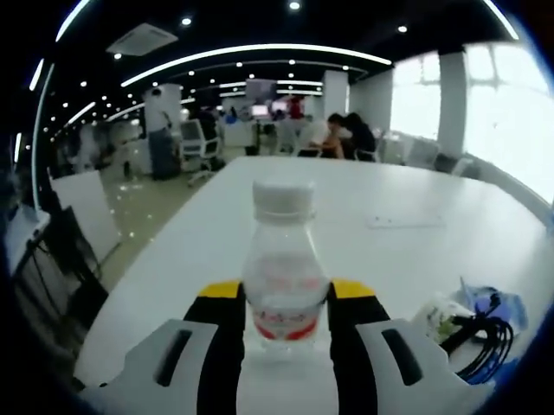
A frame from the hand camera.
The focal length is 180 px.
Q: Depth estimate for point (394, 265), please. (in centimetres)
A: 25.1
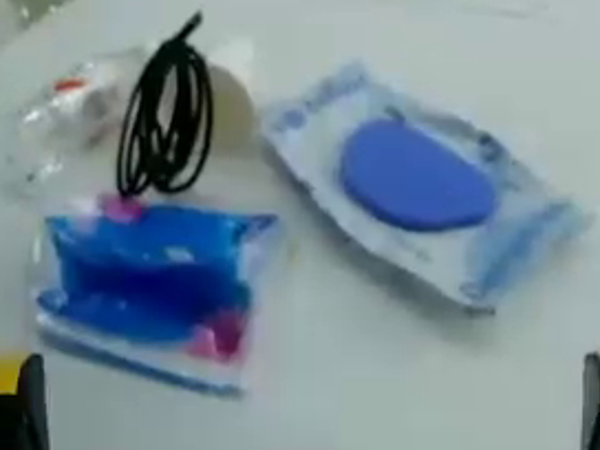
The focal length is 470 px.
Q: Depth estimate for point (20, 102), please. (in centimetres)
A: 42.7
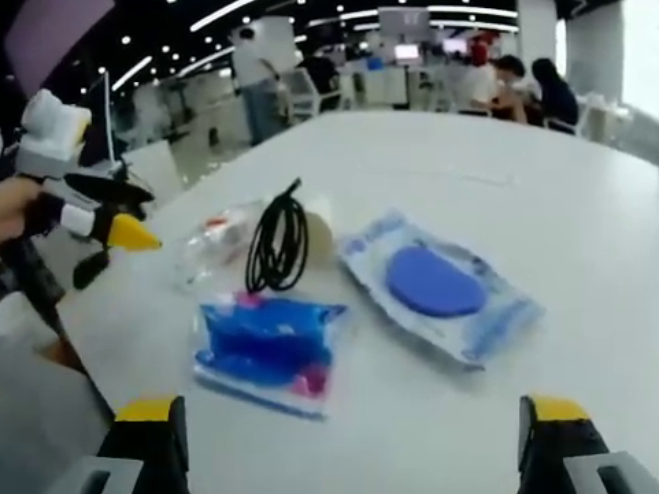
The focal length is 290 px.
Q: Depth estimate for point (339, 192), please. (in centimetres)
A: 47.9
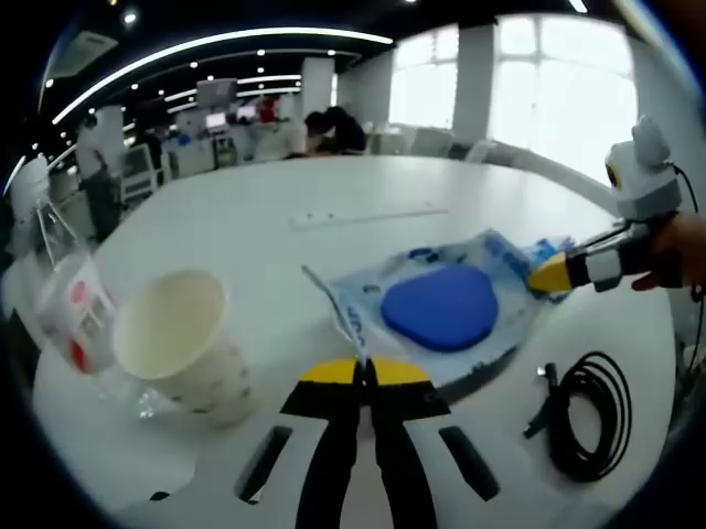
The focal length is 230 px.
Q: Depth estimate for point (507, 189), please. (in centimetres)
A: 67.9
